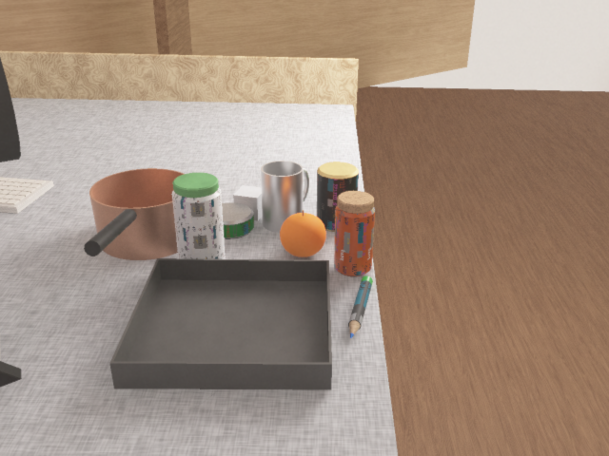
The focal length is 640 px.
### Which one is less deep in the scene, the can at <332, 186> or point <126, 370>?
Point <126, 370>

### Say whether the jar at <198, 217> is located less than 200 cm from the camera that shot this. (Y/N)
Y

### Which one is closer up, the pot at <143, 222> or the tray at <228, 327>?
The tray

